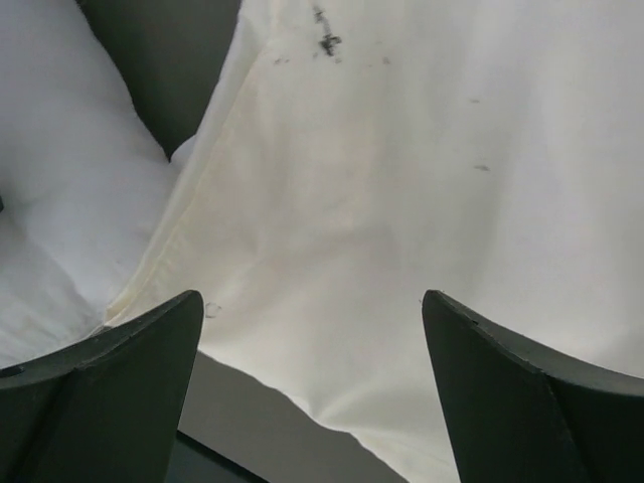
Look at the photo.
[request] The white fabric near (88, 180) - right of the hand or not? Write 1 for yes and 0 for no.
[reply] 0
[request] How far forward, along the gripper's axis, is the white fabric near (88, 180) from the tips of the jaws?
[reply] 9.9 cm
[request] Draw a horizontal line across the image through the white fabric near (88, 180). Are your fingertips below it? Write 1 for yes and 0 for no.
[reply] 1
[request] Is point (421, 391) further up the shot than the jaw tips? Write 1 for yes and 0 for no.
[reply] 0
